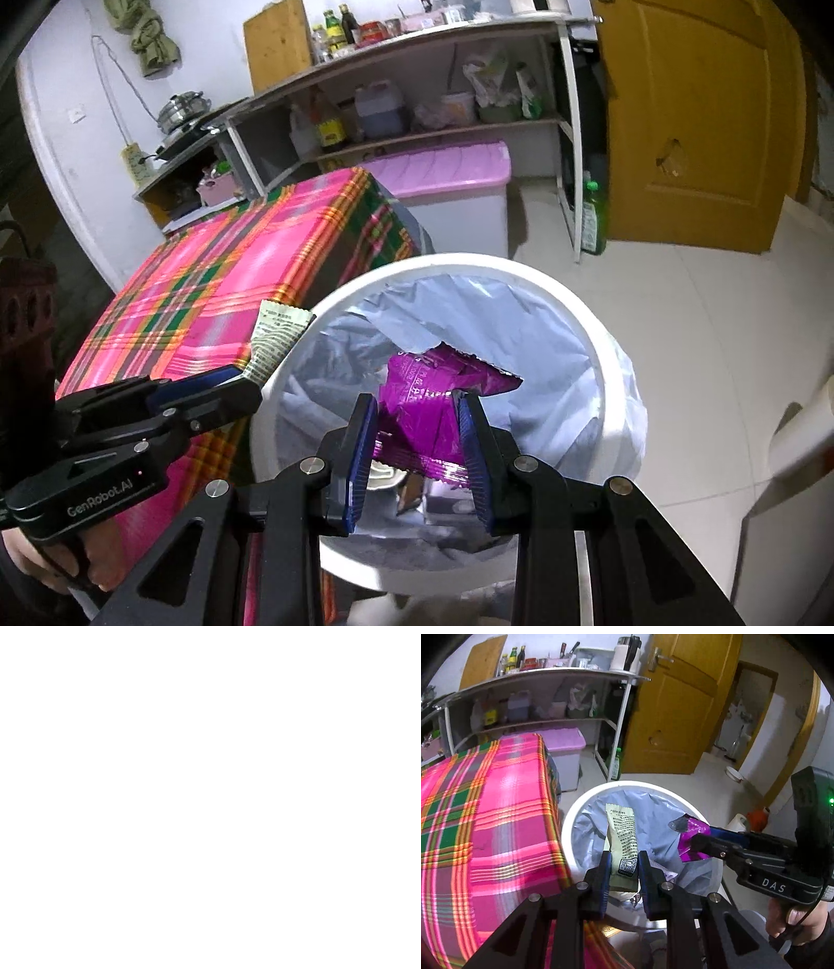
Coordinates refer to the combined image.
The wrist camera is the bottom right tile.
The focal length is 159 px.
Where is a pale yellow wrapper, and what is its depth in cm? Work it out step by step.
Location: (621, 830)
Edge pixels: (609, 849), (637, 848)
Apparent span = √((637 - 609)² + (849 - 848)²) = 28 px
True span ≈ 2.2 cm
Distance = focal length · true span / apparent span = 159 · 2.2 / 28 = 12.5 cm
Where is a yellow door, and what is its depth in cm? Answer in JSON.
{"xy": [674, 711], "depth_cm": 92.1}
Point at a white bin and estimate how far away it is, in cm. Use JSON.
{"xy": [576, 814], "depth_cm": 20.8}
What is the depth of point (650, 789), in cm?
29.6
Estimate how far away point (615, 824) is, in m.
0.14
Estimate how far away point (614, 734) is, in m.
0.96
